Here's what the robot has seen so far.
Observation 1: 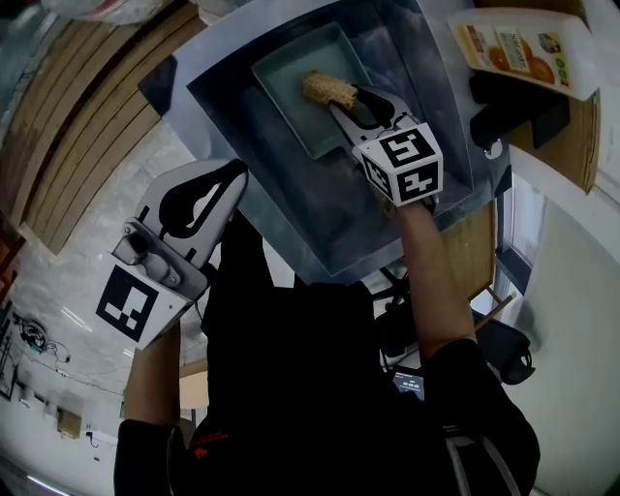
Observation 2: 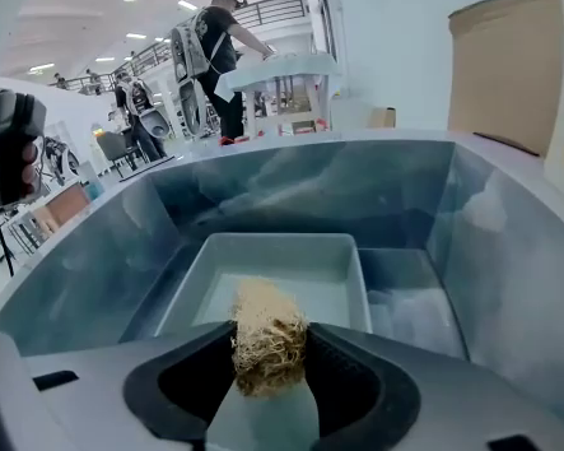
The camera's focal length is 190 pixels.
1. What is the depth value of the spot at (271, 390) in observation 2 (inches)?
3.1
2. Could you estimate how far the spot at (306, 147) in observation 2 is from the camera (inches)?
6.5
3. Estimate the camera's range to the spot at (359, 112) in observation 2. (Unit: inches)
30.8
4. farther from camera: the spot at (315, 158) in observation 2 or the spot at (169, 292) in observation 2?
spot at (169, 292) in observation 2
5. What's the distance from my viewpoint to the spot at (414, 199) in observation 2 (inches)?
6.9
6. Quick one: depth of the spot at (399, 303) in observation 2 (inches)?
6.5
